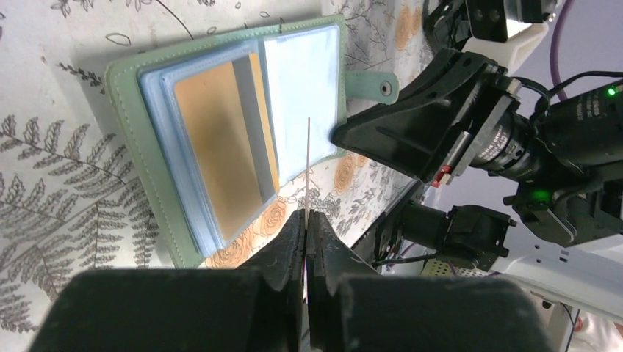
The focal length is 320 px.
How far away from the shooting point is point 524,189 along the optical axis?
0.973 ft

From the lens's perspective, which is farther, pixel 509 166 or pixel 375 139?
pixel 509 166

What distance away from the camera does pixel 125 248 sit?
14.0 cm

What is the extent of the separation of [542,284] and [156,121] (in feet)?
1.59

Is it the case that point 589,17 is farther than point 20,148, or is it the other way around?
point 589,17

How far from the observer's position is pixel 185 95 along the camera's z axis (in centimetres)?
13.1

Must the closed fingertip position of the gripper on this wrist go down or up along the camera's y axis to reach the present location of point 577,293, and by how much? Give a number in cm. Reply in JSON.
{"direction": "down", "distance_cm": 12.3}

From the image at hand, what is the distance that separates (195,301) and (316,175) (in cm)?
23.5

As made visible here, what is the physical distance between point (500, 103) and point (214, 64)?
19.3 cm

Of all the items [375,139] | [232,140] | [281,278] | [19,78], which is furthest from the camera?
[375,139]

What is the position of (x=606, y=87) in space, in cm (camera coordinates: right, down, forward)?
(20.9, -6.5, 22.3)

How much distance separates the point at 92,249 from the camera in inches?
5.05

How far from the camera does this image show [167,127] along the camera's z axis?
0.424ft

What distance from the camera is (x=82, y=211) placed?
0.399 feet

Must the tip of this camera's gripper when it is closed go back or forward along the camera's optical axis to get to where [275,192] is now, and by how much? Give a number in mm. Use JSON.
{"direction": "forward", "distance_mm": 58}

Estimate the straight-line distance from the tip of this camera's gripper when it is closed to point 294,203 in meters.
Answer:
0.10

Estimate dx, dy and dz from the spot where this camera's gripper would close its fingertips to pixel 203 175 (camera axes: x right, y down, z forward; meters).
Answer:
(-0.050, -0.021, 0.003)

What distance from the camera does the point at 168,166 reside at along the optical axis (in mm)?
136

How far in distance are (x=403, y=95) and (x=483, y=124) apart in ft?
0.20

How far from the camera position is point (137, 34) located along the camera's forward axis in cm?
12.2

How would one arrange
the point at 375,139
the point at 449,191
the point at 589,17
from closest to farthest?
the point at 375,139 < the point at 589,17 < the point at 449,191

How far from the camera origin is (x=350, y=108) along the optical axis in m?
0.28

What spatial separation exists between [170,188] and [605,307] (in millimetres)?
503

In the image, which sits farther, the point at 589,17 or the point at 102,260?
the point at 589,17

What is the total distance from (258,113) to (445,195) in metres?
0.70

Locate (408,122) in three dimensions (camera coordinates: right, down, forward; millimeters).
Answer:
(73, -43, 241)

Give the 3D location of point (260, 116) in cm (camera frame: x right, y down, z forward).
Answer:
(-2.9, -3.5, 17.7)
